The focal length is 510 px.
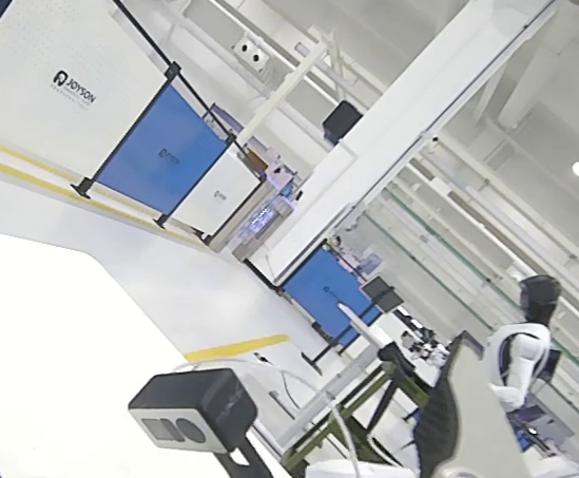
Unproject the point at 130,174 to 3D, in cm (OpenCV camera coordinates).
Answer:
(-129.4, -53.2, 412.3)

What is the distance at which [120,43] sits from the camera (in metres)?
3.165

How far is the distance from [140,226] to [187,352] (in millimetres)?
1822

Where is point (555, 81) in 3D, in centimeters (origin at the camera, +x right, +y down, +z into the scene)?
(334.5, -195.6, 723.6)

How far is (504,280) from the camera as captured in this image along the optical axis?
7.257 m

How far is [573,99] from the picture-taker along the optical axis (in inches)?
283.31

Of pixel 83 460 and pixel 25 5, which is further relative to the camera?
pixel 25 5

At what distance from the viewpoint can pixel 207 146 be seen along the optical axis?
4717mm

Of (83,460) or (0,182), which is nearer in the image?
(83,460)

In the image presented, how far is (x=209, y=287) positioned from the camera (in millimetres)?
4210

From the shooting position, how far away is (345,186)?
641.9 centimetres

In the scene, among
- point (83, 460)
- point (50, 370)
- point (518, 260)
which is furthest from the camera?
point (518, 260)

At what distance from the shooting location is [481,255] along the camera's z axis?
734.1 cm

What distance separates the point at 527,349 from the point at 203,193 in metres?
3.516

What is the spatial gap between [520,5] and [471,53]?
66.1 cm

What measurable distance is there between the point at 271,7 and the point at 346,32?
110.8cm

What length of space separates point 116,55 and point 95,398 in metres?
3.114

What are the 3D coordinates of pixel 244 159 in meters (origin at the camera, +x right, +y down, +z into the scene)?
(-0.482, -0.816, 5.477)

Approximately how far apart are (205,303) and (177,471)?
3.259m

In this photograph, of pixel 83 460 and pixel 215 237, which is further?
pixel 215 237

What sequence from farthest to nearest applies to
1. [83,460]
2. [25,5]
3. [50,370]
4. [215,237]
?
[215,237] → [25,5] → [50,370] → [83,460]

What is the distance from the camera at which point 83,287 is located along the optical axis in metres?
0.733

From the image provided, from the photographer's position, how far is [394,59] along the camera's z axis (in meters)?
7.731
